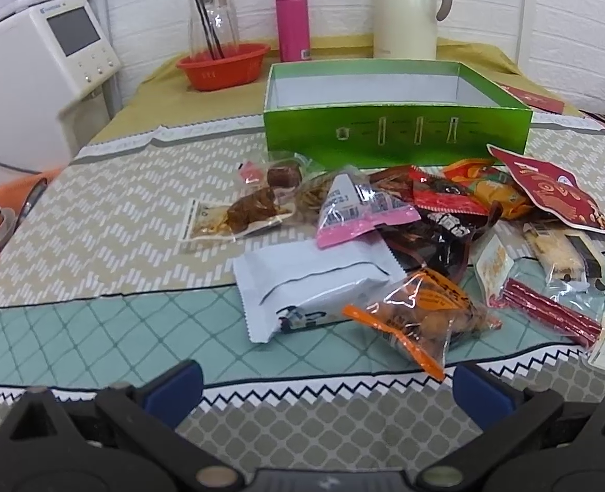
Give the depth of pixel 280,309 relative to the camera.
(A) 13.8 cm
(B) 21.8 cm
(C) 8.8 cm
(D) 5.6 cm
B
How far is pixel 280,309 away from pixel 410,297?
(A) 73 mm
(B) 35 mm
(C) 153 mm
A
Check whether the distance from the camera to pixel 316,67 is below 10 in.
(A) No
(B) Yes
A
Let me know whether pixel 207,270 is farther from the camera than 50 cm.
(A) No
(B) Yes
A
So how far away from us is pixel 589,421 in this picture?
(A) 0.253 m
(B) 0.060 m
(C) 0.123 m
B
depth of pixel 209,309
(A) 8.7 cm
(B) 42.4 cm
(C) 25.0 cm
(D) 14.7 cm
C
